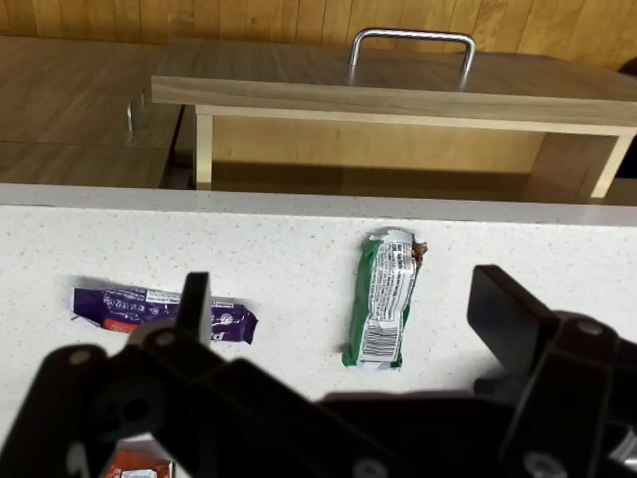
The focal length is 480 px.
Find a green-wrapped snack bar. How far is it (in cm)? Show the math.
Position in the image: (394, 249)
Opposite edges: (355, 293), (409, 305)
Size in pixels = √((409 − 355)² + (305 − 293)²) = 55 px
Physical size ≈ 4.3 cm
Depth = focal length × physical size ÷ size in pixels = 480 × 4.3 ÷ 55 = 37.5 cm
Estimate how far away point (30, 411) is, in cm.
9.0
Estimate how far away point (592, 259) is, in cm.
39.4
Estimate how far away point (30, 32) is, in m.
1.08
